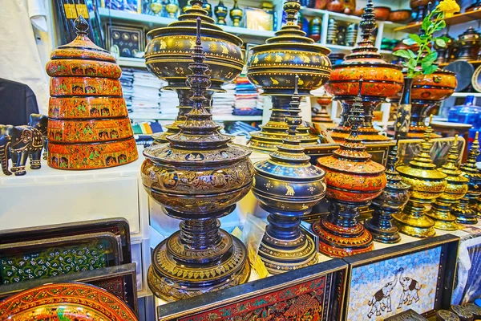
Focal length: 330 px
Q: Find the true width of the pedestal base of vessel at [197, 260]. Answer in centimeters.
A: Somewhere near 21.1 centimeters.
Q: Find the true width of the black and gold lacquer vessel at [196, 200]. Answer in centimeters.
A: Somewhere near 18.0 centimeters.
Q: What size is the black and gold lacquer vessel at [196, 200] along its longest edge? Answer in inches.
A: It measures roughly 20.2 inches.
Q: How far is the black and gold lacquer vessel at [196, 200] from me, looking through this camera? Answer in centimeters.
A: The black and gold lacquer vessel at [196, 200] sits about 58.9 centimeters away.
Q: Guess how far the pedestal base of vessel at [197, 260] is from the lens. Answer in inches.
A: About 26.6 inches.
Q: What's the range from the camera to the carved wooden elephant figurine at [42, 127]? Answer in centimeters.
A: 75.4 centimeters or so.
